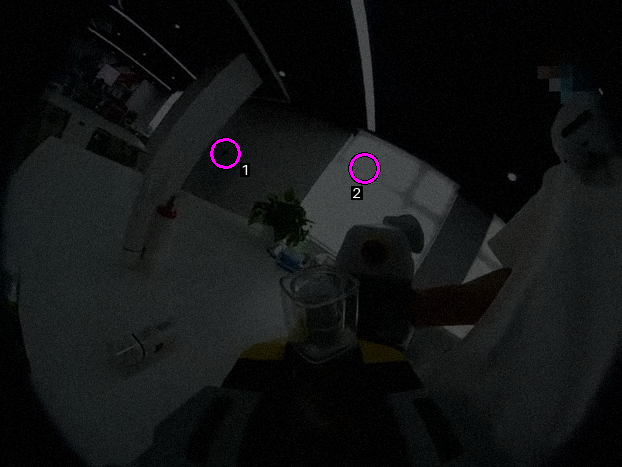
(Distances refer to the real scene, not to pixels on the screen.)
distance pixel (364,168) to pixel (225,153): 2.30 m.
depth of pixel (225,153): 2.98 m.
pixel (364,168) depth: 2.64 m.
